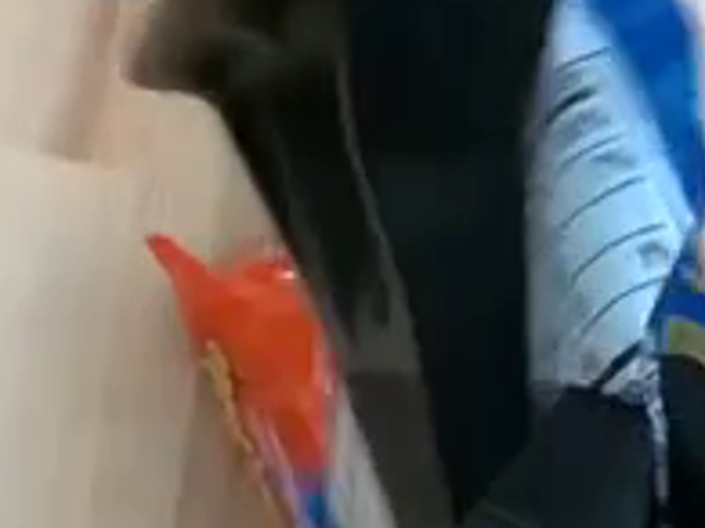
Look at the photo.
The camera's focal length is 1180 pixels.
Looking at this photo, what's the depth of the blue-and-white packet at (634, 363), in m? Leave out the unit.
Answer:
0.100
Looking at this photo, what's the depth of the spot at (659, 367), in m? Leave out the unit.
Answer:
0.098
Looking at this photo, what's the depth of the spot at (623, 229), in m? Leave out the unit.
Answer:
0.104
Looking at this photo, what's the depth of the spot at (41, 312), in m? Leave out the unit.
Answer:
0.292
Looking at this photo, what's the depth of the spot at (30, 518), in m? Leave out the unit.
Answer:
0.275
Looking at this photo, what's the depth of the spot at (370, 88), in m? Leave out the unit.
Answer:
0.104
